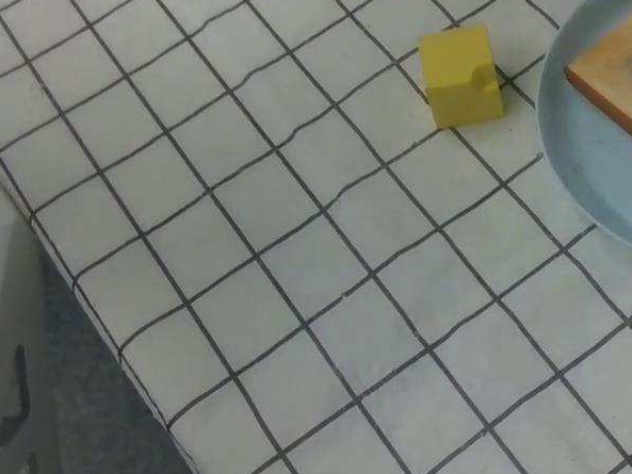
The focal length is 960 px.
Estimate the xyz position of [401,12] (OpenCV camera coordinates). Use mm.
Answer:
(47, -125, 541)

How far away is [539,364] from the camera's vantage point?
42.5cm

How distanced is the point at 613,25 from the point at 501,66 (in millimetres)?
62

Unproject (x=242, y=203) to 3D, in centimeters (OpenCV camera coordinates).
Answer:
(-3.7, -1.7, 51.2)

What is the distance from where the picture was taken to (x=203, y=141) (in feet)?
1.765

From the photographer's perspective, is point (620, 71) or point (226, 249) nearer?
point (620, 71)

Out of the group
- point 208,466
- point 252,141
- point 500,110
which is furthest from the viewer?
point 252,141

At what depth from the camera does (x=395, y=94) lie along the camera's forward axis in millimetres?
517

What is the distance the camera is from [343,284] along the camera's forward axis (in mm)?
473

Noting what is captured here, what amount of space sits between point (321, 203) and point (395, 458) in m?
0.140

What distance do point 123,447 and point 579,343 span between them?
11.54 inches

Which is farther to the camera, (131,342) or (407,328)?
(131,342)

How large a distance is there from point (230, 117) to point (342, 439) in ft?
0.640

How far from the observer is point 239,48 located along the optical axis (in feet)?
1.842

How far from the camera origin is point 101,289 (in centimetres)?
51.2

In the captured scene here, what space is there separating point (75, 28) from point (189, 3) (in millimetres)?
69

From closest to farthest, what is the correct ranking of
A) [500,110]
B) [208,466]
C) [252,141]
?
[208,466] < [500,110] < [252,141]

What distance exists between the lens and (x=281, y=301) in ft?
1.571

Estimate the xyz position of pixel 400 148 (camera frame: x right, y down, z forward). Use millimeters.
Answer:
(43, -46, 500)

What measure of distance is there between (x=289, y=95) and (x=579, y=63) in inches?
6.24

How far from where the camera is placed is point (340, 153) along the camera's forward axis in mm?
509

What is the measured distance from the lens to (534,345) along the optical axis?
430 millimetres

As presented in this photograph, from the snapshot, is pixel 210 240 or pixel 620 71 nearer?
pixel 620 71
